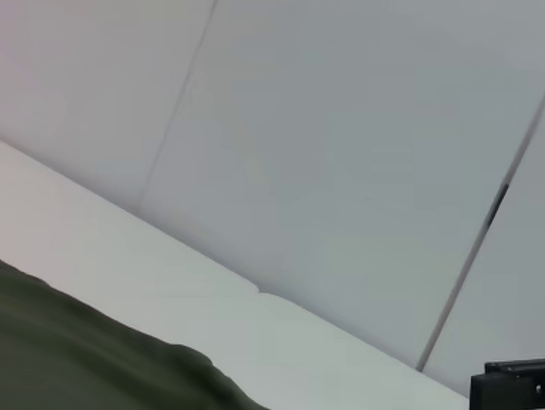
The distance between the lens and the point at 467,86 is 86.0 centimeters.
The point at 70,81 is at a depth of 108.3 centimeters.
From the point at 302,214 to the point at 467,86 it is 21.9 centimeters.
